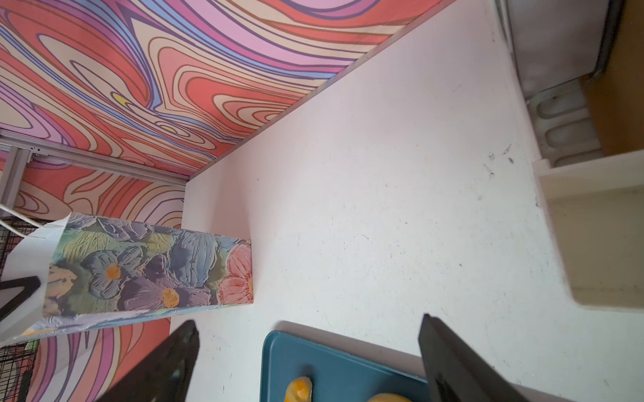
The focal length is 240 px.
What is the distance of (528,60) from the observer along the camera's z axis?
0.527ft

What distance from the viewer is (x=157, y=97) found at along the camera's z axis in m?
0.459

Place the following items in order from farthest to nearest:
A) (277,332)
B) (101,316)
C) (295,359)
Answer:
1. (277,332)
2. (295,359)
3. (101,316)

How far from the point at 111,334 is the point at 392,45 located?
35.59 inches

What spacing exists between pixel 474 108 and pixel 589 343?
19.6 centimetres

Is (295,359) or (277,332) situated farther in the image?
(277,332)

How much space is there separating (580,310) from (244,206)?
487mm

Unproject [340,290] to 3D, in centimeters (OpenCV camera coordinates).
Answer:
(2.3, 10.9, 31.5)

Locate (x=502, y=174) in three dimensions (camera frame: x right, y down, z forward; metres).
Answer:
(0.161, -0.022, 0.223)

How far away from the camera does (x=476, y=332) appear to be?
0.712 feet

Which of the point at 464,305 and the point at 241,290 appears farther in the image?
the point at 241,290

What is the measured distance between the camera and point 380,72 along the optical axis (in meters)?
0.336

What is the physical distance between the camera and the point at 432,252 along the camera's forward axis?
251 millimetres

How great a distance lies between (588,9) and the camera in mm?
132

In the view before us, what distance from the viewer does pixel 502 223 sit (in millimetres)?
217

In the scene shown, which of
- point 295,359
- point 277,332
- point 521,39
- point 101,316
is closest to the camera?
point 521,39

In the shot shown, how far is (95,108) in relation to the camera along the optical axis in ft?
1.577

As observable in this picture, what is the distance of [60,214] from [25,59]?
1.217 feet

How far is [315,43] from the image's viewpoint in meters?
0.363

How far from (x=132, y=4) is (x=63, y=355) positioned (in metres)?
0.742

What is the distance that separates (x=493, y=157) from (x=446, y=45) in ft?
0.459

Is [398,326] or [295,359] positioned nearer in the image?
[398,326]

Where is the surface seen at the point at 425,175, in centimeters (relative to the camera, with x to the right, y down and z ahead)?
(11.3, -2.7, 27.0)
